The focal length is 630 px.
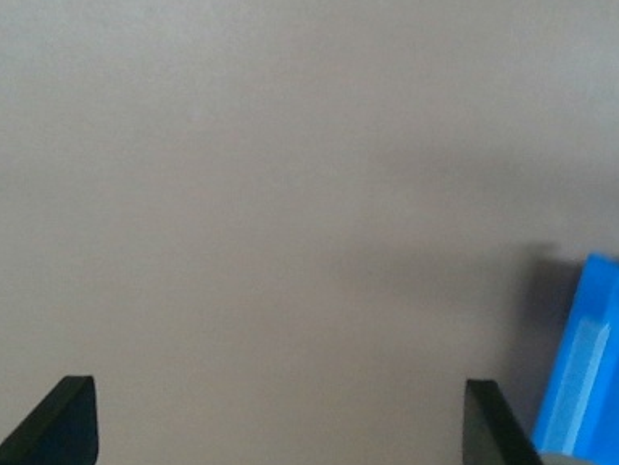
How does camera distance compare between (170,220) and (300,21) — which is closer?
(300,21)

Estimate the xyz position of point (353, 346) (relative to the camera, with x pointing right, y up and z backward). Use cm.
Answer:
(3.9, -9.7, -55.1)

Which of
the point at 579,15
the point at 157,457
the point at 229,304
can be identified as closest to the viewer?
the point at 579,15

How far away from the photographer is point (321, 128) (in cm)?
50.6

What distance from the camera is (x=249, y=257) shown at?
1.755ft

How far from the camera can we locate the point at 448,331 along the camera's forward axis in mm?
544

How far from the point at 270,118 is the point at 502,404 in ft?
1.304

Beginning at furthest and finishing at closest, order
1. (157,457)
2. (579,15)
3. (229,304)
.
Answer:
(157,457) → (229,304) → (579,15)

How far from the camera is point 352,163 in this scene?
51.2 centimetres

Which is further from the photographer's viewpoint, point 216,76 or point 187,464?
point 187,464

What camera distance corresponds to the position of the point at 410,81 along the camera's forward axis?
494 millimetres

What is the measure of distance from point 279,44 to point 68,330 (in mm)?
307

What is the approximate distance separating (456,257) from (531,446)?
16.37 inches

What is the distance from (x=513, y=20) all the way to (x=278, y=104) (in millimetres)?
199

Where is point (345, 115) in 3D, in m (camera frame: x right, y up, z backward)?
(0.029, 0.096, -0.503)

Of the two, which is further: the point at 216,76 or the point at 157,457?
the point at 157,457

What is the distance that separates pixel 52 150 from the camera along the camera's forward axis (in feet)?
1.701

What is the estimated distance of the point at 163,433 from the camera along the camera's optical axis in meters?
0.578

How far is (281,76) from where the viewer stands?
49.7 cm

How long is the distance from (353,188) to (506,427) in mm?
397

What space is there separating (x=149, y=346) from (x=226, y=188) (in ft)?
0.518

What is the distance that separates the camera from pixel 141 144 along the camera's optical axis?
51.5 centimetres

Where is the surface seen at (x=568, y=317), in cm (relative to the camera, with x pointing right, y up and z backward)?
(22.2, -7.2, -53.7)
